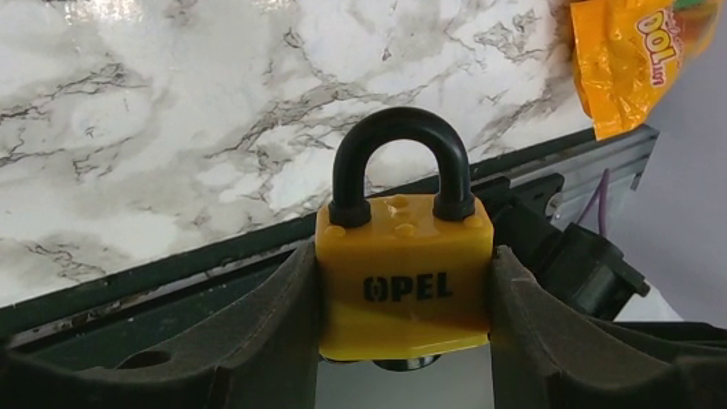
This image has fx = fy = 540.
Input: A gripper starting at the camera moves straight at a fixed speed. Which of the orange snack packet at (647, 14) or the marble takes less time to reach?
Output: The marble.
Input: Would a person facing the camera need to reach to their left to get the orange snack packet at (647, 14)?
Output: Yes.
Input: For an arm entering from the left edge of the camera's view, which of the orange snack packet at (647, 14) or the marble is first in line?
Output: The marble.
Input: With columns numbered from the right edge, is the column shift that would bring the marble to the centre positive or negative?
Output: Negative.
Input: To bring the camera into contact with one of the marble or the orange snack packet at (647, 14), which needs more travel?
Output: The orange snack packet.
